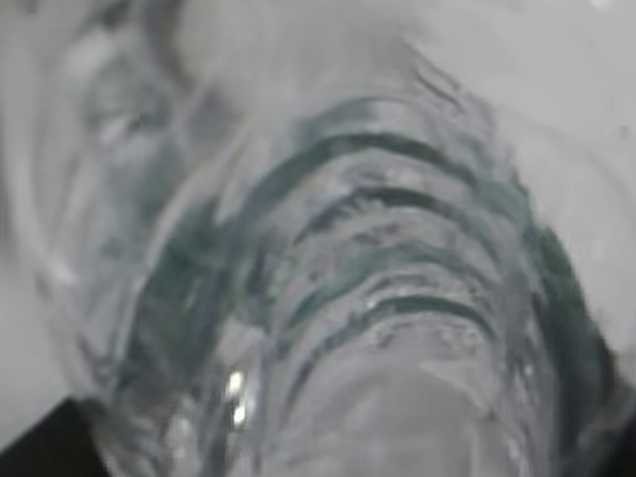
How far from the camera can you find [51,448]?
0.280 feet

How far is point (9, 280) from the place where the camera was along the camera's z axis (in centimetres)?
21.1

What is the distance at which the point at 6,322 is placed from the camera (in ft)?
0.69

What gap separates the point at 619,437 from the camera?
0.280 ft

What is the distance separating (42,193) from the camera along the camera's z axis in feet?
0.73

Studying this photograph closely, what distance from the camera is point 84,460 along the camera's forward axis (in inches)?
3.23

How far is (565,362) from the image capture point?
0.10 metres

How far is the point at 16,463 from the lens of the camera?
0.274 ft

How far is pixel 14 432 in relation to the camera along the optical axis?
0.676ft
